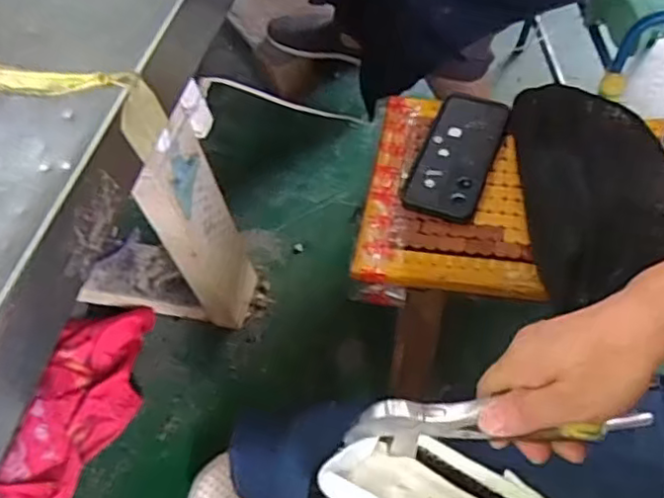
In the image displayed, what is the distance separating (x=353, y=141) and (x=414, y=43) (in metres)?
0.393

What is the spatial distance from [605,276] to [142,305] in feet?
2.620

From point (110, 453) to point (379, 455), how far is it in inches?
29.27

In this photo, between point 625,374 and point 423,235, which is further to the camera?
point 423,235

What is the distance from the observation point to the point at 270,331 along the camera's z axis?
3.755 feet

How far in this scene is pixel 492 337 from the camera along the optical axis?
39.88 inches

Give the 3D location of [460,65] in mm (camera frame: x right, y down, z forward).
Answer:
(198, -281, 961)

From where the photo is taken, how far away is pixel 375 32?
1054 mm

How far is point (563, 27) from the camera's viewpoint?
1327 mm

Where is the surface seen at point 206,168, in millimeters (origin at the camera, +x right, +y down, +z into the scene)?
(-162, -107, 870)

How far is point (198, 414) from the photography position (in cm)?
107.0

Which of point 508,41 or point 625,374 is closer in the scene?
point 625,374

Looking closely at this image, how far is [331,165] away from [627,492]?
3.201ft

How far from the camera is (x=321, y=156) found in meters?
1.330

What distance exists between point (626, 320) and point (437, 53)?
2.224ft

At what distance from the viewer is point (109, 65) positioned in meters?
0.473

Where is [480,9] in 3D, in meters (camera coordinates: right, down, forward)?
(0.209, -0.337, 0.877)

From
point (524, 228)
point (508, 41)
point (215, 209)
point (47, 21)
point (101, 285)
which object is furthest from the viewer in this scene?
point (508, 41)

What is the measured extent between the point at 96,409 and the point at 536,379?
85.5cm

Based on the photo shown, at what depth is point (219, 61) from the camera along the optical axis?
157.5 cm

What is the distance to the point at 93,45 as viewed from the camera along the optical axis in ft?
1.591

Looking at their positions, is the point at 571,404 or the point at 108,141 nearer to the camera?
the point at 571,404

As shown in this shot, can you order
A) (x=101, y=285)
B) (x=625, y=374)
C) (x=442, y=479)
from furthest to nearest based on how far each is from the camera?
(x=101, y=285)
(x=442, y=479)
(x=625, y=374)
